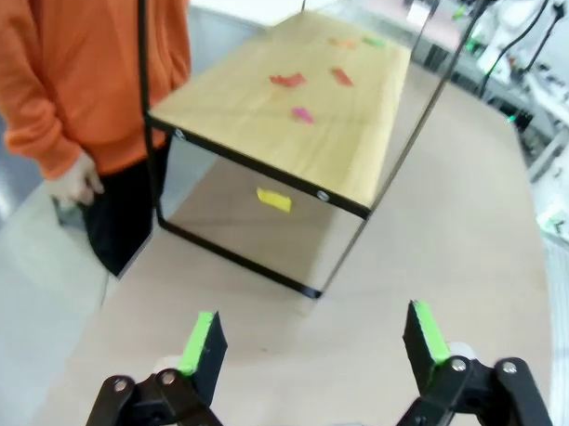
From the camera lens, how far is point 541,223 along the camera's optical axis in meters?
0.747

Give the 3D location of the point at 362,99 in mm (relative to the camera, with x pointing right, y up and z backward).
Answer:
(84, 123, -345)

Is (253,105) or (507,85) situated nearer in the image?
(253,105)

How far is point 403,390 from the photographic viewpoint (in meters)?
0.319

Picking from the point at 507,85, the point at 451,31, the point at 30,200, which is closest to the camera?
the point at 30,200

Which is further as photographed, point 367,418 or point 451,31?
point 451,31

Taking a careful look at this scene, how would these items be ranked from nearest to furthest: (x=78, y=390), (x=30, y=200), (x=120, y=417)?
(x=120, y=417) < (x=78, y=390) < (x=30, y=200)

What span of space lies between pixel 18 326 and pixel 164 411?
1.330m

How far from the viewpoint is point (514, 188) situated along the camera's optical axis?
60.8cm

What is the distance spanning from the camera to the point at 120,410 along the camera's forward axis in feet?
0.255

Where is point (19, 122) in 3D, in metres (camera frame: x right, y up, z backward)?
(-0.377, 0.130, -0.361)

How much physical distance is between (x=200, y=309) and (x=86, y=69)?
38.7 cm

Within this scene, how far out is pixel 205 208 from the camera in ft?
1.374

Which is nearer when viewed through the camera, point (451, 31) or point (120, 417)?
point (120, 417)

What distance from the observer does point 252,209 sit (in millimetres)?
434

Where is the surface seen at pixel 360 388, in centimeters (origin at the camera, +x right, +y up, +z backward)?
(7.9, -18.5, -31.5)

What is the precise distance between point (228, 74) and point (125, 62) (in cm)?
23.2

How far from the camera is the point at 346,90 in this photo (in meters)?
0.350

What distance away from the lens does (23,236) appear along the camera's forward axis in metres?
1.122

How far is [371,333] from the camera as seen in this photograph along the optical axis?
0.357 metres

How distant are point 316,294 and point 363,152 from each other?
6.72 inches

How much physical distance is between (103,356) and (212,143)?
0.772 feet

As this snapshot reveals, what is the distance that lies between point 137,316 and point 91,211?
0.473m
